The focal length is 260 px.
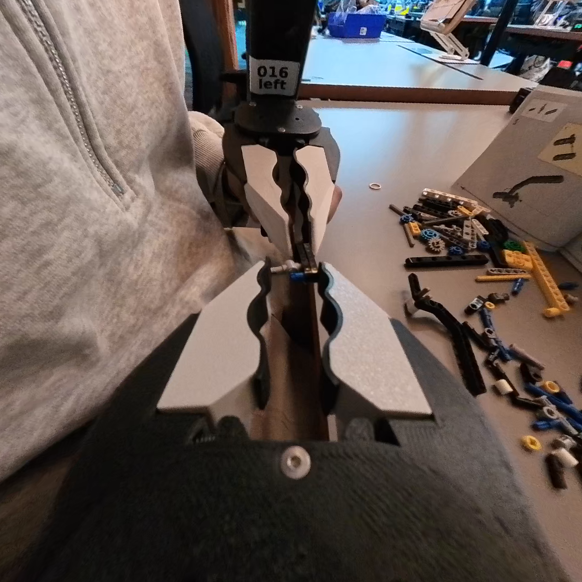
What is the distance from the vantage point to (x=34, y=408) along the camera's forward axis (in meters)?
0.098

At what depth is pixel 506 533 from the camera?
0.147 ft

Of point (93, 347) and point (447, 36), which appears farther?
point (447, 36)

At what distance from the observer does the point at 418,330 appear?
0.698 feet

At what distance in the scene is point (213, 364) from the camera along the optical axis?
0.246 feet

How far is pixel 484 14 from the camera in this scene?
324.0 cm

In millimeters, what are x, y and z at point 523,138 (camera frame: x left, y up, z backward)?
(-281, 185, -300)

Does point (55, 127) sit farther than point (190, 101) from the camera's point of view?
No

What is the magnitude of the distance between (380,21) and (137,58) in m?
2.097

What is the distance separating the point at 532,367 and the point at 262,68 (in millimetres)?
300

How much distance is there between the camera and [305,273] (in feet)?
0.475

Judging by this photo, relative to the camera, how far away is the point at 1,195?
7.6cm

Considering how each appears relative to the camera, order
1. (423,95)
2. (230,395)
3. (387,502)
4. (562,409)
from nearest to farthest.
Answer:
(387,502)
(230,395)
(562,409)
(423,95)

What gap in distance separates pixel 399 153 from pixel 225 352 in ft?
1.683

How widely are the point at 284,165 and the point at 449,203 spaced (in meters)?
0.240

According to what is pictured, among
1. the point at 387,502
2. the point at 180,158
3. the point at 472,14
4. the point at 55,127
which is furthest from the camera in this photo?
the point at 472,14

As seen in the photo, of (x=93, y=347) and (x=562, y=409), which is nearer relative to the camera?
(x=93, y=347)

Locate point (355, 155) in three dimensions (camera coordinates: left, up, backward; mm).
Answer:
(-115, 241, -447)

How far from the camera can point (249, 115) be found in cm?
20.3

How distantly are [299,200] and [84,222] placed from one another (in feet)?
0.405

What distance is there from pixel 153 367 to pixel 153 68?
0.191 m

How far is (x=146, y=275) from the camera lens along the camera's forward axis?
15.2 centimetres

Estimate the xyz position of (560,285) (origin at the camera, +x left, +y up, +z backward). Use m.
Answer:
(-0.261, 0.005, -0.242)
